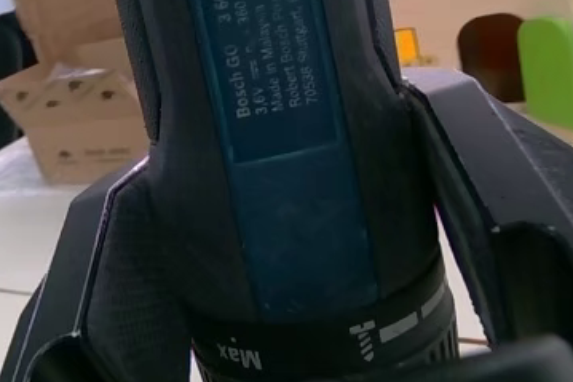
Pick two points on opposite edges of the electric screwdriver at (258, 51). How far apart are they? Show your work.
True span ≈ 3.1 cm
Edges: (136, 76), (389, 25)
Apparent span = √((389 − 136)² + (76 − 25)²) = 258 px
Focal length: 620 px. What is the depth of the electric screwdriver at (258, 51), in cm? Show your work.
Depth = focal length × true span / apparent span = 620 × 3.1 / 258 = 7.4 cm
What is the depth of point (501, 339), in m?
0.06
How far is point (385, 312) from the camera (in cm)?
7.6
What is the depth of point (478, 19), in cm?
40.2
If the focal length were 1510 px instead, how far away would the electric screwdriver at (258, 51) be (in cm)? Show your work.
Depth = focal length × true span / apparent span = 1510 × 3.1 / 258 = 18.1 cm
